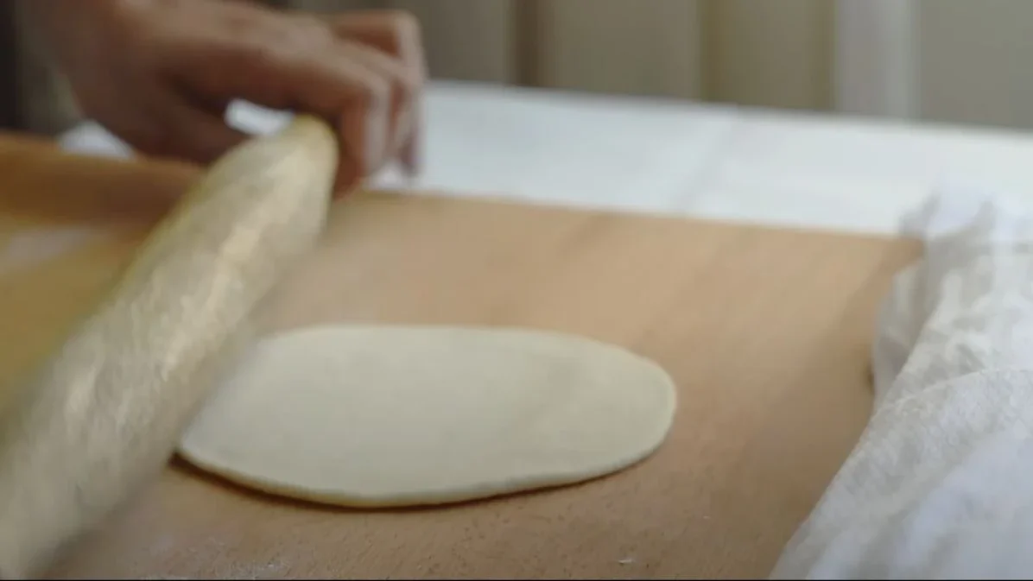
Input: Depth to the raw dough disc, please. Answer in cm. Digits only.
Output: 65.0
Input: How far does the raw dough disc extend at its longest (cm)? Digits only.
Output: 17.0
